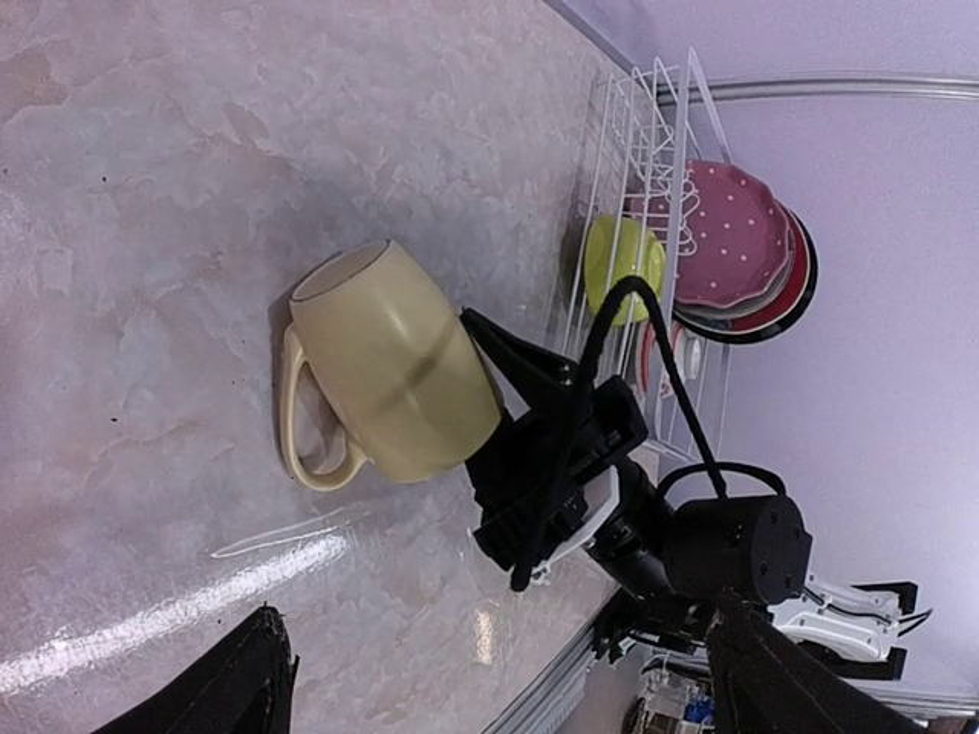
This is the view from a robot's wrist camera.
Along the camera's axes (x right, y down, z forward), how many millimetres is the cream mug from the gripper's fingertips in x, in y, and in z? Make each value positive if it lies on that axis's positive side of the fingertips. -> (-48, -60, 141)
